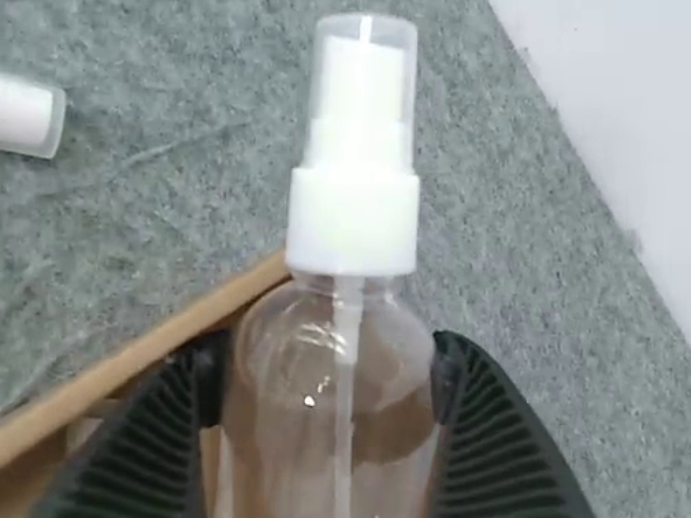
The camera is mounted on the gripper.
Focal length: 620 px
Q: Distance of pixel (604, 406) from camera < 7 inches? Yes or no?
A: no
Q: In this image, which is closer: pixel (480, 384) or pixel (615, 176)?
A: pixel (480, 384)
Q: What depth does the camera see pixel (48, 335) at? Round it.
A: 6 inches
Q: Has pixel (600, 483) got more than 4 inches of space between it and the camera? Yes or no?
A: yes
